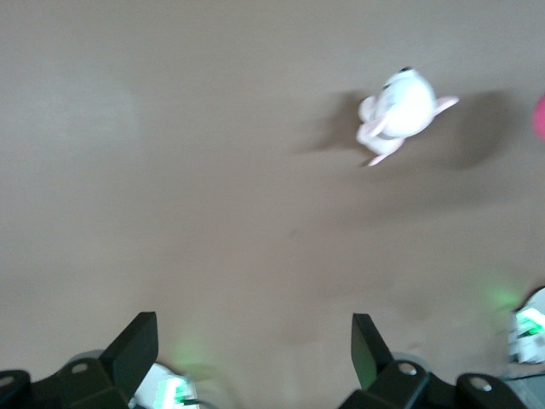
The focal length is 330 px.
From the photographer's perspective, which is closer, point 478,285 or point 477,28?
point 477,28

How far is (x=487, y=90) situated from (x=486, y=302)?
52.2cm

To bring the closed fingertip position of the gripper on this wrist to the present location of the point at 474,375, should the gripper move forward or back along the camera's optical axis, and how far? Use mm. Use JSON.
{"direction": "back", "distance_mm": 63}

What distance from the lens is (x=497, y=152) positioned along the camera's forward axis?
75.4 centimetres

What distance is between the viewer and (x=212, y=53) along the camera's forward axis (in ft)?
2.050

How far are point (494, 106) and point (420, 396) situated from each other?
0.825 meters

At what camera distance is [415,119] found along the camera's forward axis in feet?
1.819

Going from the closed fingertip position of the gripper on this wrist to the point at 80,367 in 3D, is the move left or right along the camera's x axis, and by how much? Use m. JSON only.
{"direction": "left", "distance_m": 0.053}

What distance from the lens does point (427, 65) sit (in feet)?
2.255

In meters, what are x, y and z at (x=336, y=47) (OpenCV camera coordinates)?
(0.123, -0.320, 0.654)

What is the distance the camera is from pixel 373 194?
735 millimetres

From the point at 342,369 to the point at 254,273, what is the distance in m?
0.351

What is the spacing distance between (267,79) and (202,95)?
132mm

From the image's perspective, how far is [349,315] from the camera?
2.608ft

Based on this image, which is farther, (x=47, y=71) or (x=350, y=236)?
(x=350, y=236)

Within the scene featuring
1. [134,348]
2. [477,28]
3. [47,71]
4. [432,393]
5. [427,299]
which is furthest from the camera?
[427,299]

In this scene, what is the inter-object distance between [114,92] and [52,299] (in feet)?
1.469

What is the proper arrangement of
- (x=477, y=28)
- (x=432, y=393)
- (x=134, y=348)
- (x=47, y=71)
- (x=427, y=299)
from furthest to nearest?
(x=427, y=299), (x=477, y=28), (x=47, y=71), (x=134, y=348), (x=432, y=393)

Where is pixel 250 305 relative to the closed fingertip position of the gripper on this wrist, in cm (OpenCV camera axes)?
(-4.5, 16.0, 58.9)

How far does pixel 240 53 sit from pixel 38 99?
0.382 m

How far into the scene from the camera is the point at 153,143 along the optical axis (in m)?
0.646

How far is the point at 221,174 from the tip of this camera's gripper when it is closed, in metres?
0.540

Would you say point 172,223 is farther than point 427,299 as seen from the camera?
No

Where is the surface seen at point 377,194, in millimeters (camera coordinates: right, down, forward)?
(229, -30, 736)

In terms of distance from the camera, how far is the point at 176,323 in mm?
738

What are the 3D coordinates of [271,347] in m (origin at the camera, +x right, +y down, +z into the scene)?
(-0.009, 0.331, 0.784)

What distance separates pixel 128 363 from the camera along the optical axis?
123 millimetres
